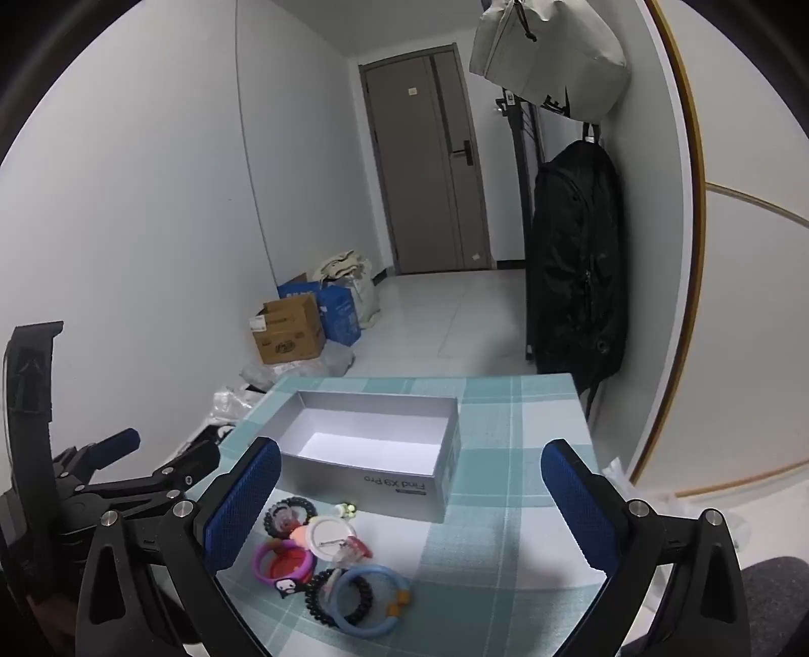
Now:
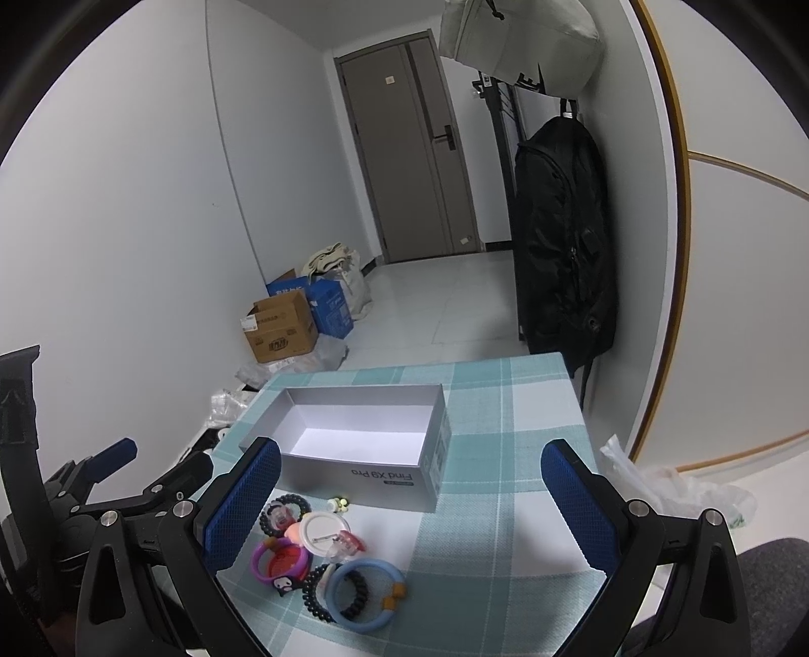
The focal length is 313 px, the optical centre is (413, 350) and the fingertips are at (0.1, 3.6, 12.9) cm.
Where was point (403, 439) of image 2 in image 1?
[414, 449]
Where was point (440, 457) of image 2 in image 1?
[450, 469]
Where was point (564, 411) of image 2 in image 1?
[572, 430]
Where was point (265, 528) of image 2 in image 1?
[269, 529]
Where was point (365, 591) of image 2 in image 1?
[370, 597]
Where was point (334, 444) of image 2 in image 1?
[342, 450]
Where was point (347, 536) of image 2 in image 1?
[354, 542]
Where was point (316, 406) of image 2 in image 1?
[326, 411]
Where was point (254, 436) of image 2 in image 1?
[256, 436]
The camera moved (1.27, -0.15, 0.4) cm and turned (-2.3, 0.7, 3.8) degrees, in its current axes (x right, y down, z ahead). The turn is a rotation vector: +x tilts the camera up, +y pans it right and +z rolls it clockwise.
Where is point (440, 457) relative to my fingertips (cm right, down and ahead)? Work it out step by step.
Match in image 1: (450, 469)
Lens distortion: too large to triangulate
Depth by eye ≈ 26.0 cm
Right of the camera ≈ 2.4 cm
Down from the camera ≈ 9.3 cm
Offset = (right, down, depth) − fingertips = (2.4, 9.3, 26.0) − (0.1, 3.6, 12.9) = (2.3, 5.7, 13.1) cm
If I closed now, would that point be between the fingertips? no
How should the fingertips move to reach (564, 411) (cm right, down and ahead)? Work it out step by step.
Match in image 1: (572, 430)
Lens distortion: too large to triangulate
Depth by eye ≈ 29.3 cm
Right of the camera ≈ 15.7 cm
Down from the camera ≈ 6.3 cm
Offset = (right, down, depth) − fingertips = (15.7, 6.3, 29.3) − (0.1, 3.6, 12.9) = (15.6, 2.7, 16.4) cm
If I closed now, would that point be between the fingertips? no
